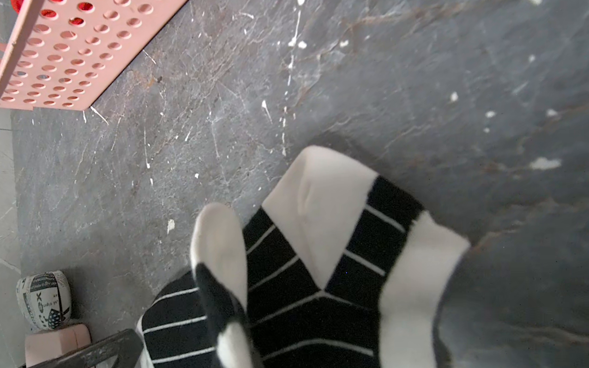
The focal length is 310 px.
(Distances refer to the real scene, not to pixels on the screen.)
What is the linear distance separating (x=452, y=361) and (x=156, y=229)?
0.625 ft

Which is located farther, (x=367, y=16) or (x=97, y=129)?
(x=97, y=129)

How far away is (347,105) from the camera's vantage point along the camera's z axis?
137mm

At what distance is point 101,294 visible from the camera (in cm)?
27.7

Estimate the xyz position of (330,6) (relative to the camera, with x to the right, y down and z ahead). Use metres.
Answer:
(0.014, -0.072, 0.140)

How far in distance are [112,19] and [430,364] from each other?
0.235 m

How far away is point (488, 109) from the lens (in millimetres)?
112

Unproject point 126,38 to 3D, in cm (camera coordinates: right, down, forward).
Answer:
(-11.9, -9.6, 20.3)

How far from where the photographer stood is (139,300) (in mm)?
237

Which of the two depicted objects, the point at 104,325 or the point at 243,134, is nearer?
the point at 243,134

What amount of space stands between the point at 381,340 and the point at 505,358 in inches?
1.44

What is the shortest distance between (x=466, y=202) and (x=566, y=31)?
5.1cm

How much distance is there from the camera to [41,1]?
150mm

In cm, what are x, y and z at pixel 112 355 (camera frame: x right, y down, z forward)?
(-11.8, 10.4, 18.4)

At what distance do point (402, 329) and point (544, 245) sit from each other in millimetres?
51

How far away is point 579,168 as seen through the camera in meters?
0.102

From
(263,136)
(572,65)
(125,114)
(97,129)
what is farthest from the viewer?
(97,129)

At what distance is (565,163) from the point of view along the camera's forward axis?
0.338 ft

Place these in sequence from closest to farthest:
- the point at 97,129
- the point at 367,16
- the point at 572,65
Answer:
1. the point at 572,65
2. the point at 367,16
3. the point at 97,129

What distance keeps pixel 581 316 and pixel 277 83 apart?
132mm

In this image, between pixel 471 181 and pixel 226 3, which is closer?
pixel 471 181

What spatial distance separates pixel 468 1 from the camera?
0.375ft

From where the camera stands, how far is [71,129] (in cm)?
31.4
